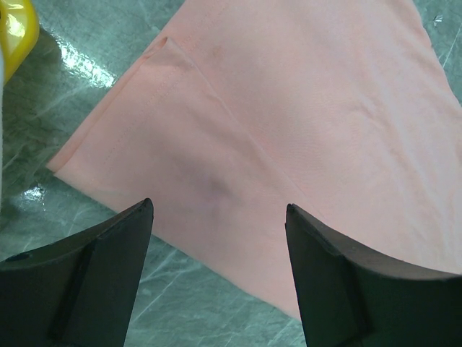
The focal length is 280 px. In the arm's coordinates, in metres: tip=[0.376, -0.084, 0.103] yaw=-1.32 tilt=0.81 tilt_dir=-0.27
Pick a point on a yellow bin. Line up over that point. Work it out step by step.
Yellow bin: pixel (19, 29)
Spot straight below the gripper: (171, 176)
Error right in the image ≈ -0.081 m
Error up in the image ≈ 0.084 m
Image right, in the arm's axes = (cos(yaw), sin(yaw)) = (cos(-1.32), sin(-1.32)) = (0.248, -0.969)
Image up, in the arm's axes = (-sin(yaw), cos(yaw)) = (0.969, 0.248)
Move = error right × image right + error up × image up = -0.081 × (0.248, -0.969) + 0.084 × (0.969, 0.248) = (0.061, 0.099) m
Target = tip + move = (0.376, -0.084) + (0.061, 0.099) = (0.437, 0.015) m
Distance to move = √(0.061² + 0.099²) = 0.116 m
Lined up before moving (within 0.02 m)? 0.116 ≥ 0.02, so no
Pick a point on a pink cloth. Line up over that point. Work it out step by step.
Pink cloth: pixel (258, 106)
Spot straight below the gripper: (171, 176)
Error right in the image ≈ 0.079 m
Error up in the image ≈ 0.057 m
Image right, in the arm's axes = (cos(yaw), sin(yaw)) = (cos(-1.32), sin(-1.32)) = (0.248, -0.969)
Image up, in the arm's axes = (-sin(yaw), cos(yaw)) = (0.969, 0.248)
Move = error right × image right + error up × image up = 0.079 × (0.248, -0.969) + 0.057 × (0.969, 0.248) = (0.075, -0.062) m
Target = tip + move = (0.376, -0.084) + (0.075, -0.062) = (0.451, -0.146) m
Distance to move = √(0.075² + (-0.062)²) = 0.097 m
Lined up before moving (within 0.02 m)? 0.097 ≥ 0.02, so no
